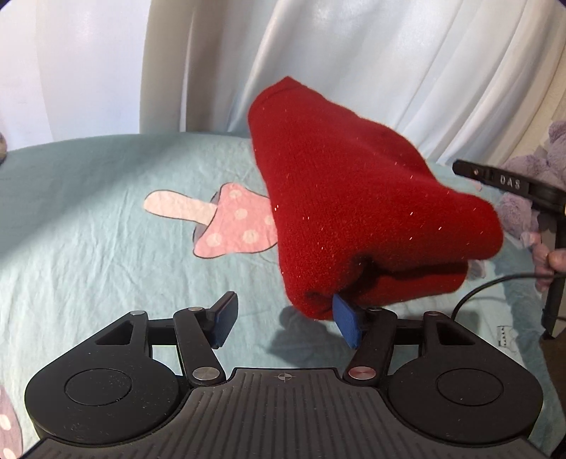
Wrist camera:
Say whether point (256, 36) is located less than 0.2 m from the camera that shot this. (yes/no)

No.

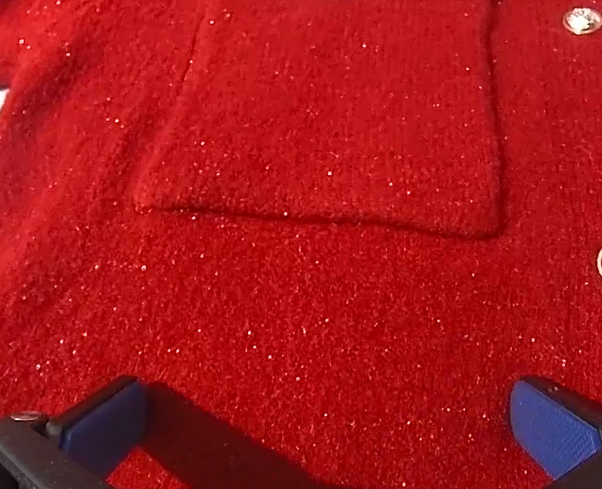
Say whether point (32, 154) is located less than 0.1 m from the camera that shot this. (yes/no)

No.

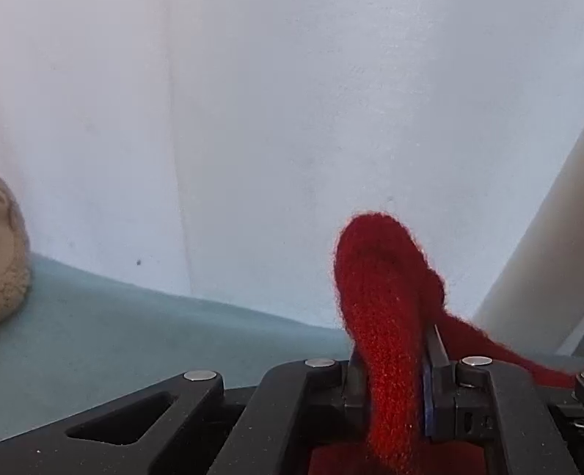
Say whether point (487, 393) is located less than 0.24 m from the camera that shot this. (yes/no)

Yes.

